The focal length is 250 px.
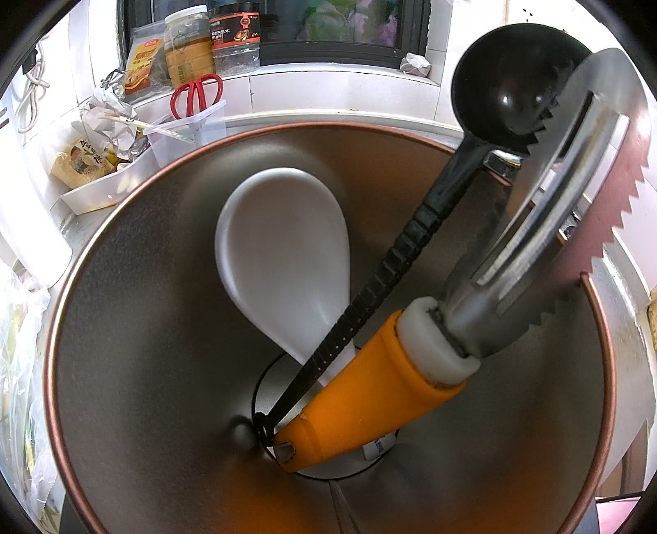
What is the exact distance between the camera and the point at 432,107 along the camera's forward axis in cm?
30.8

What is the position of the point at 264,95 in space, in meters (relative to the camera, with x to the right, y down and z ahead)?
(-0.094, -0.273, 0.292)

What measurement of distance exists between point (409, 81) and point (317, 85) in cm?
13.9

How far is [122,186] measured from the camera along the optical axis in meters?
0.240

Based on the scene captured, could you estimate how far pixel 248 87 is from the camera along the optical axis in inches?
10.93

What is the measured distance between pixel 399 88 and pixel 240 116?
0.247 meters

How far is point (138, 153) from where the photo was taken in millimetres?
248

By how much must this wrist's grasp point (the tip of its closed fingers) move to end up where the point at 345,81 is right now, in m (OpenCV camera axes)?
(0.026, -0.324, 0.152)

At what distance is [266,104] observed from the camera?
303 mm

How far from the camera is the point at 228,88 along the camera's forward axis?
0.274 meters

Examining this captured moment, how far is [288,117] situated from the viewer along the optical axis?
316 millimetres

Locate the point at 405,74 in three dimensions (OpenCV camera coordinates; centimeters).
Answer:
(12.4, -32.7, 28.8)

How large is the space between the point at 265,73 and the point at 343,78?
115 millimetres

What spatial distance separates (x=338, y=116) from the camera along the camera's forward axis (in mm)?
320

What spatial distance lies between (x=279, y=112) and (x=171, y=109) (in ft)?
0.556

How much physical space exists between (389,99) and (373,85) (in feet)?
0.110

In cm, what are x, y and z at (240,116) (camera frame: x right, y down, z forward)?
(-13.3, -25.0, 31.0)

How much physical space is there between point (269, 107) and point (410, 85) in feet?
0.711

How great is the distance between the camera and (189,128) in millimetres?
228
